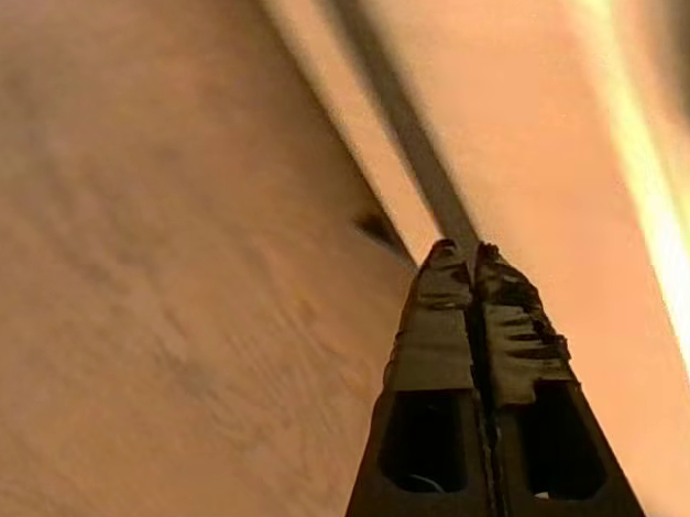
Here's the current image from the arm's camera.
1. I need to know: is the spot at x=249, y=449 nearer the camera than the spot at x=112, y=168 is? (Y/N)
N.
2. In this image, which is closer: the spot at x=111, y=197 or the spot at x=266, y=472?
The spot at x=111, y=197, I think.
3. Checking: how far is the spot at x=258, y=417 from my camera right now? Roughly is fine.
It's about 70 cm away.
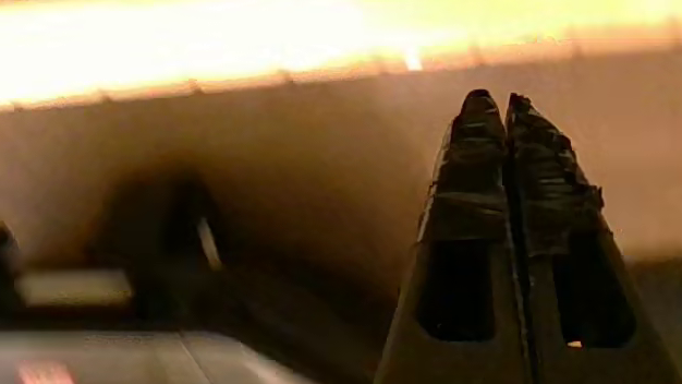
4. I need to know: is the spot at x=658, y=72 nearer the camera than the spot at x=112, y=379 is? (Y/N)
N.
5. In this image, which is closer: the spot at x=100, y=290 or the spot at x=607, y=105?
The spot at x=100, y=290, I think.
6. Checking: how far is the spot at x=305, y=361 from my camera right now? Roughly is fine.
It's about 46 cm away.
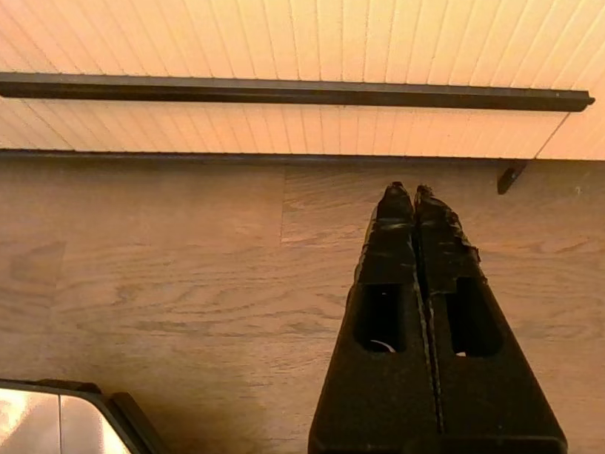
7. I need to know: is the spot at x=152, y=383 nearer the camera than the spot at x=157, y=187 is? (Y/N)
Y.
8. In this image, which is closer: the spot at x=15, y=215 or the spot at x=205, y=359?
The spot at x=205, y=359, I think.
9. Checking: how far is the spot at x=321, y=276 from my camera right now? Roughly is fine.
It's about 69 cm away.
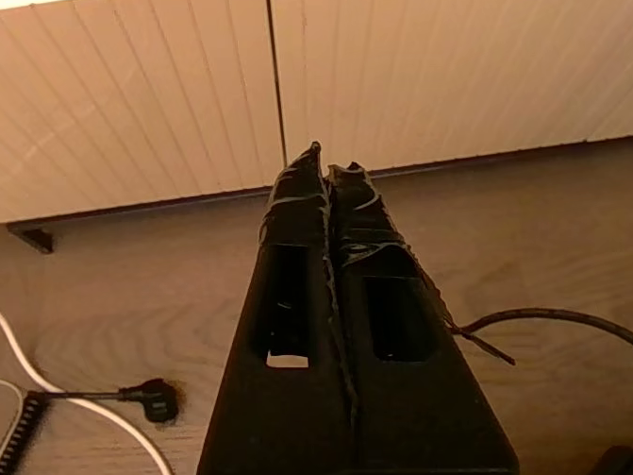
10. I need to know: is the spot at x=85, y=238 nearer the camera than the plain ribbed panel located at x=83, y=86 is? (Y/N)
N.
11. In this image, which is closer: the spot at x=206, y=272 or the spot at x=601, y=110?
The spot at x=601, y=110, I think.
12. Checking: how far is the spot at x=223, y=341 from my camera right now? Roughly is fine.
It's about 75 cm away.
